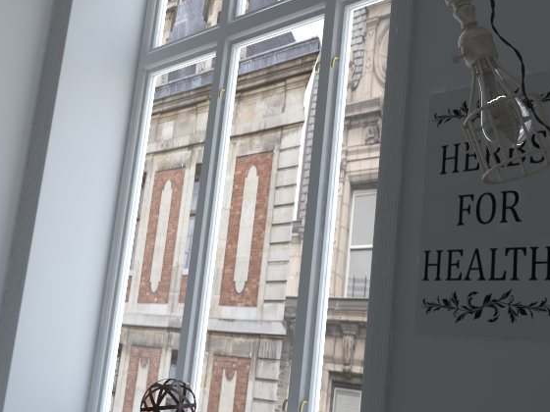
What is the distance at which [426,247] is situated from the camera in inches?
63.9

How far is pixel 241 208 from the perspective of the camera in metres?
2.76

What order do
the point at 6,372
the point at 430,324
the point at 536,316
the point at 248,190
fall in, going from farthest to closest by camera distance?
the point at 6,372, the point at 248,190, the point at 430,324, the point at 536,316

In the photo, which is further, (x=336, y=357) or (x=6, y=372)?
(x=6, y=372)

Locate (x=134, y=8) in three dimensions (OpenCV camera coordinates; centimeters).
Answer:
(-55, -78, 343)

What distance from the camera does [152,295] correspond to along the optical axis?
309cm

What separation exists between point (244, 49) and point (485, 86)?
5.71 ft

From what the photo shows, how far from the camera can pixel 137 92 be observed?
11.1ft

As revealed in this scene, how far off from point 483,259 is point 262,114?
4.48ft

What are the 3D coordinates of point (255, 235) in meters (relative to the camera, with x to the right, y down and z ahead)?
(-0.06, 0.09, 2.67)

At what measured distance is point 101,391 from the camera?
10.5 feet

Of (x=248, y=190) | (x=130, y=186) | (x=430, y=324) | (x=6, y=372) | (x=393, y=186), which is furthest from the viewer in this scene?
(x=130, y=186)

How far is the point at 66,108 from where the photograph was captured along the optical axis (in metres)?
3.24

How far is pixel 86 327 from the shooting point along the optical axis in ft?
10.6

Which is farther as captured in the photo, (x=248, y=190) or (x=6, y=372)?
(x=6, y=372)

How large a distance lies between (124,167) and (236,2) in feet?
2.63

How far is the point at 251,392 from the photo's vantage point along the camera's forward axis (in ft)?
8.37

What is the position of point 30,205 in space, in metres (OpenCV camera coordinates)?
(-0.86, -0.01, 3.17)

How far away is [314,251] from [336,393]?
38cm

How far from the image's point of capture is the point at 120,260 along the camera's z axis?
10.8 feet

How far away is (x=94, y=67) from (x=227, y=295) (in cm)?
112

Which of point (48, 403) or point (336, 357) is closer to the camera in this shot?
point (336, 357)

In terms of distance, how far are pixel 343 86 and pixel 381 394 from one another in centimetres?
107
